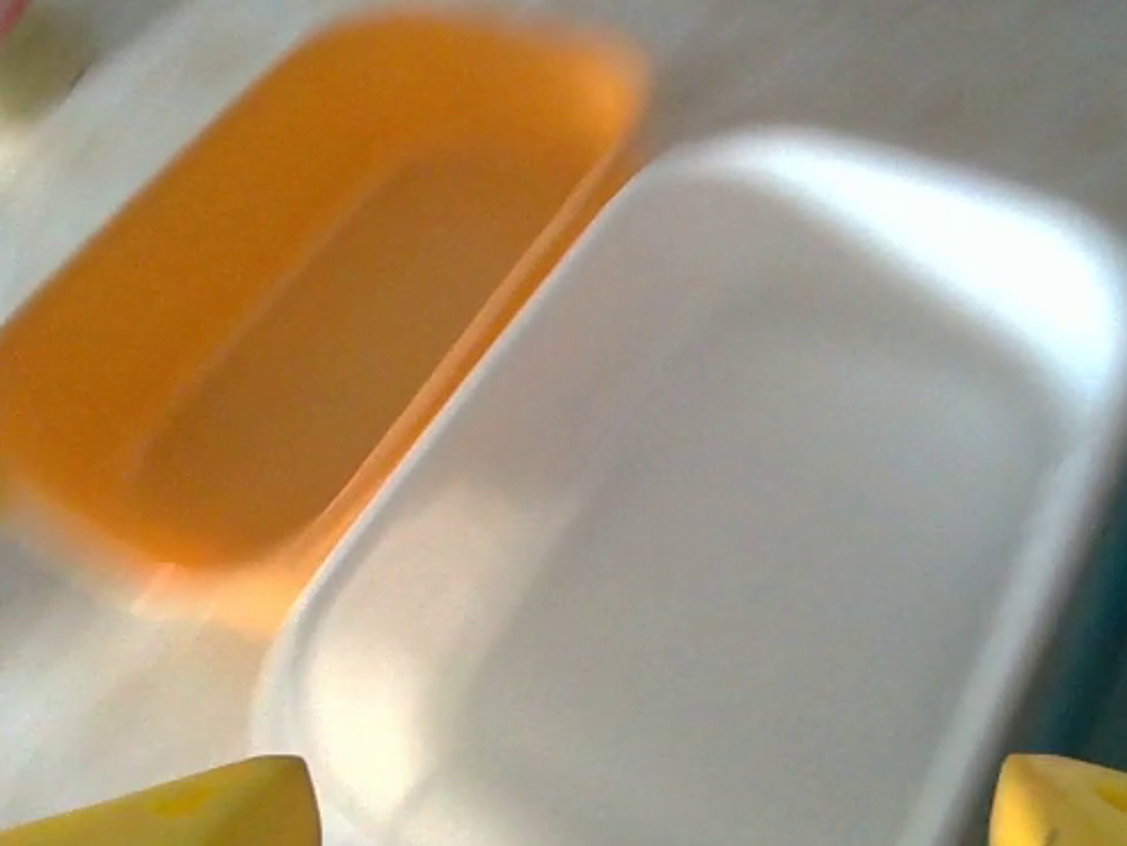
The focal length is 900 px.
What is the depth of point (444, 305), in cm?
36.0
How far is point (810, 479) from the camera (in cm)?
29.6
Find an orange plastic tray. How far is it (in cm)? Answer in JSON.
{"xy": [218, 382], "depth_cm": 35.9}
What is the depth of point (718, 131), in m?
0.39
